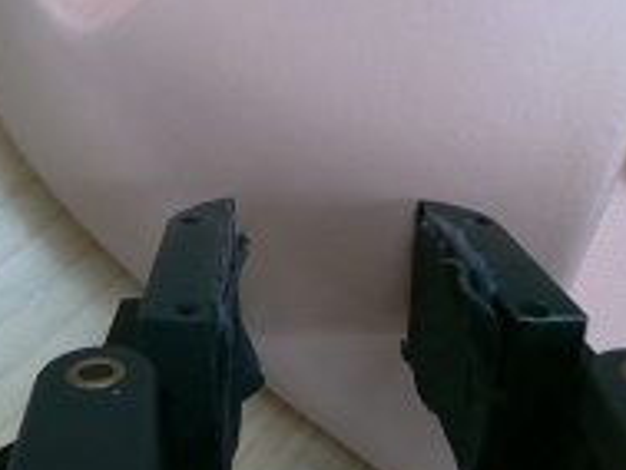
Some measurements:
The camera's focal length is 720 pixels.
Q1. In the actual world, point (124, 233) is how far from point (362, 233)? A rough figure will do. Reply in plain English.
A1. I'd say 2 in.

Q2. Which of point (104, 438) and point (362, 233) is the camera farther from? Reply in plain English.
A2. Point (362, 233) is further away.

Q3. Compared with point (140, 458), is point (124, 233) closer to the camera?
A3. No

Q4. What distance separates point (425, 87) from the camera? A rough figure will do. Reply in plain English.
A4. Close to 4 in.

